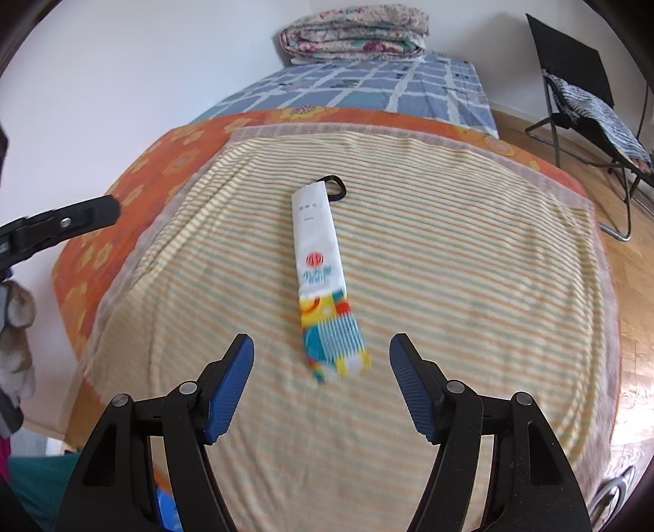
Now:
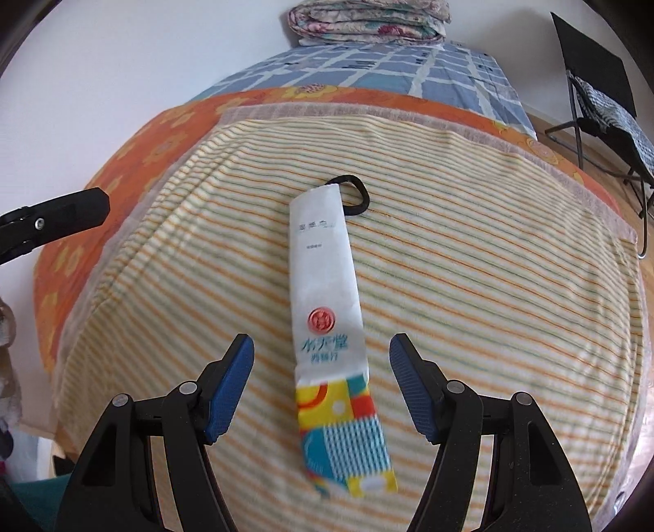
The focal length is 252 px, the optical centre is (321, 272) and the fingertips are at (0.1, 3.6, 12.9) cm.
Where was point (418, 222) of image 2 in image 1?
[379, 202]
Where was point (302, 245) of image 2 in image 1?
[301, 220]
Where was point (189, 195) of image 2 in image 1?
[215, 195]
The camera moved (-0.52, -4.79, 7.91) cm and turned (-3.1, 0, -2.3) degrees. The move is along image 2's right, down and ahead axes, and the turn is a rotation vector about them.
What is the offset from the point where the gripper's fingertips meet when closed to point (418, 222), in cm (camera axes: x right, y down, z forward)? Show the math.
Same point in image 1: (379, 202)
Lens distortion: too large to triangulate
Estimated depth ≈ 16.9 cm
Right of the camera ≈ 7.0 cm
Down from the camera ≈ -3.5 cm
Offset = (right, down, depth) - fingertips = (7.0, -3.5, 16.9) - (0.1, 3.6, 12.9) = (6.9, -7.1, 4.0) cm
Between the fingers? no
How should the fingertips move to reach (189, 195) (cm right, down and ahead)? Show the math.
Same point in image 1: (215, 195)
Lens distortion: too large to triangulate
Estimated depth ≈ 21.8 cm
Right of the camera ≈ -13.1 cm
Down from the camera ≈ -7.6 cm
Offset = (right, down, depth) - fingertips = (-13.1, -7.6, 21.8) - (0.1, 3.6, 12.9) = (-13.2, -11.2, 8.9) cm
Between the fingers? no
